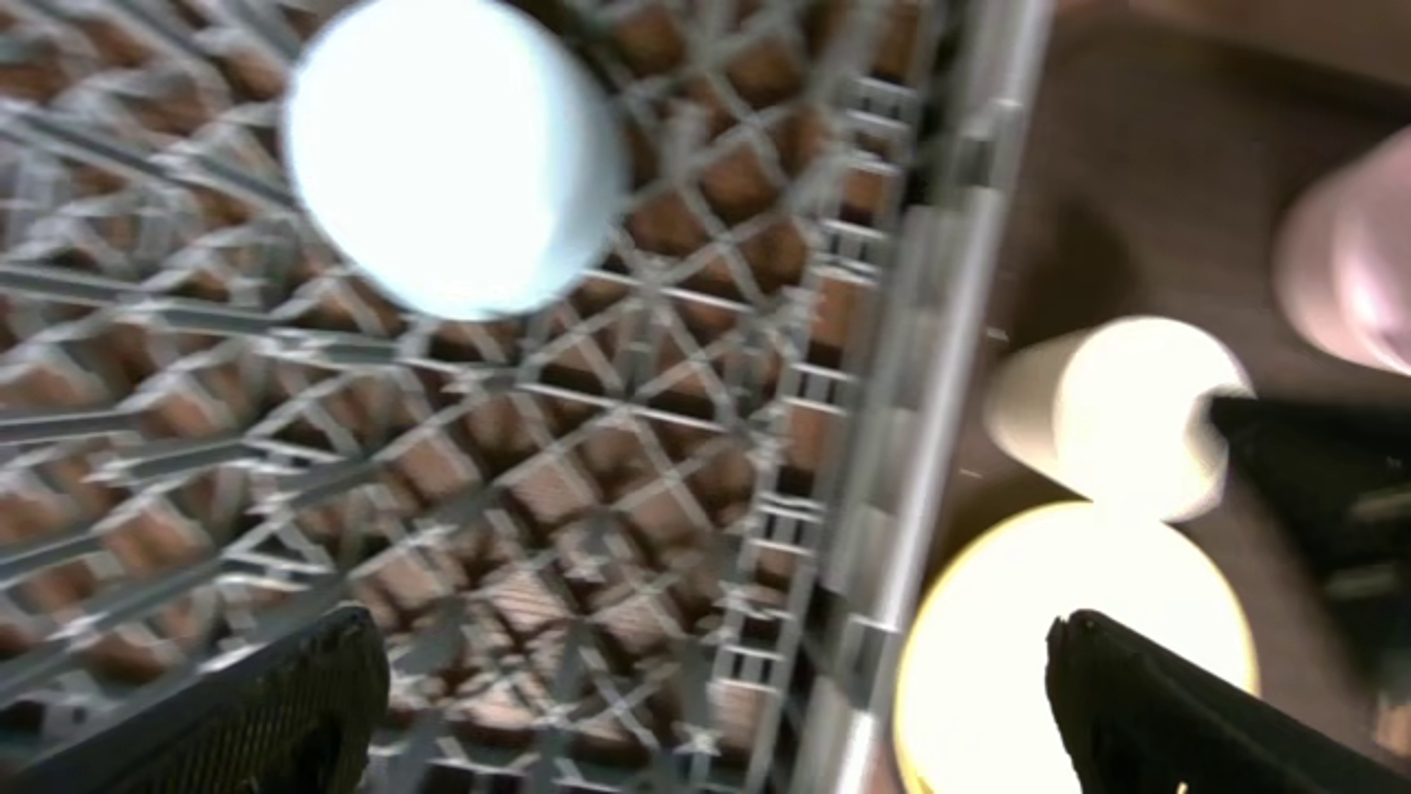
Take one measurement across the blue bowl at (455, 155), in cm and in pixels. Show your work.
Real span ≈ 10.4 cm
Edges: (347, 258), (560, 44)
Span in pixels = √((560 - 347)² + (258 - 44)²) = 302 px
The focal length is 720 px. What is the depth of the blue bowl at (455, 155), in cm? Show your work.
Depth = focal length · real span / span in pixels = 720 · 10.4 / 302 = 24.8 cm
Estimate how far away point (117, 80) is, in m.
0.299
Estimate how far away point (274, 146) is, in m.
0.311
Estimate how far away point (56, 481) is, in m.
0.314
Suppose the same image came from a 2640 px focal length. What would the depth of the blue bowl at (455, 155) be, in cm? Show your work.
Depth = focal length · real span / span in pixels = 2640 · 10.4 / 302 = 90.9 cm
